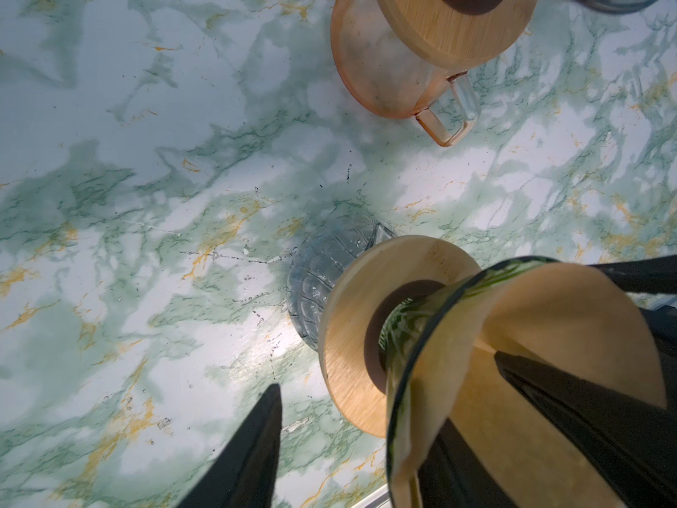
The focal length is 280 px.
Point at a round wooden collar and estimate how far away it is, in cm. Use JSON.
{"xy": [408, 267], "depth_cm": 14.0}
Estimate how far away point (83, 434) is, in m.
0.201
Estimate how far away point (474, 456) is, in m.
0.066
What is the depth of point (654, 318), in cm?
11.4
